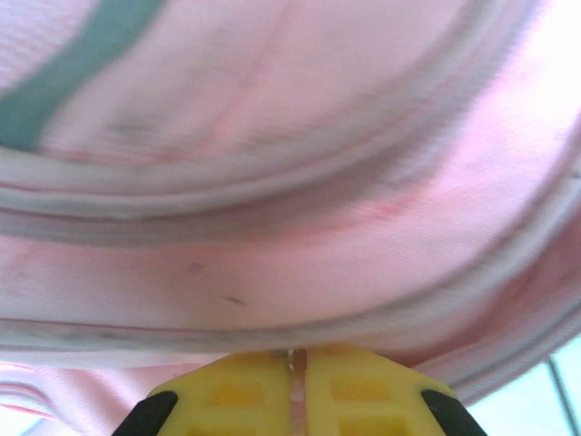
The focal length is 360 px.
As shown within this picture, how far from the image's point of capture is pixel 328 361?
2.92 inches

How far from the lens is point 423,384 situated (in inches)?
2.55

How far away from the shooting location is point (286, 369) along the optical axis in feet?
0.237

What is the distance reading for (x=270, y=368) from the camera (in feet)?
0.235

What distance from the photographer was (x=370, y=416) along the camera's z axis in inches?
2.26

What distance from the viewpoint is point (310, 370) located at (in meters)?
0.071

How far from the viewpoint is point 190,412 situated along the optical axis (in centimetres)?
5.8

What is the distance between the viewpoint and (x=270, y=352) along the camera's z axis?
0.079 m
